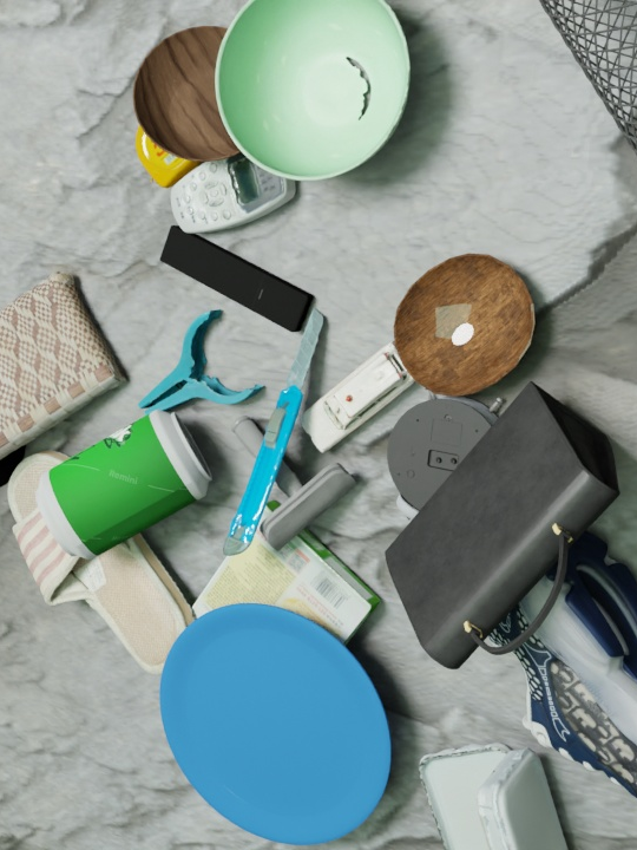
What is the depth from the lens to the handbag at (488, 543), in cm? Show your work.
Opposite edges: (591, 423), (411, 625)
Physical size across the view ≈ 18.3 cm
Apparent size = √((591 − 411)² + (625 − 423)²) = 271 px
Focal length ≈ 1080 px
Depth = focal length × physical size ÷ apparent size = 1080 × 18.3 ÷ 271 = 72.9 cm
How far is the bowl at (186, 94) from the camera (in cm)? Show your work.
Opposite edges: (200, 26), (200, 162)
Physical size across the view ≈ 11.2 cm
Apparent size = 162 − 26 = 136 px
Depth = focal length × physical size ÷ apparent size = 1080 × 11.2 ÷ 136 = 88.9 cm
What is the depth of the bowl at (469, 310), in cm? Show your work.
Opposite edges: (394, 325), (535, 325)
Physical size across the view ≈ 10.9 cm
Apparent size = 535 − 394 = 141 px
Depth = focal length × physical size ÷ apparent size = 1080 × 10.9 ÷ 141 = 83.5 cm
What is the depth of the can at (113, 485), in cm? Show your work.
Opposite edges: (46, 525), (194, 442)
Physical size across the view ≈ 15.0 cm
Apparent size = √((194 − 46)² + (525 − 442)²) = 170 px
Depth = focal length × physical size ÷ apparent size = 1080 × 15.0 ÷ 170 = 95.3 cm
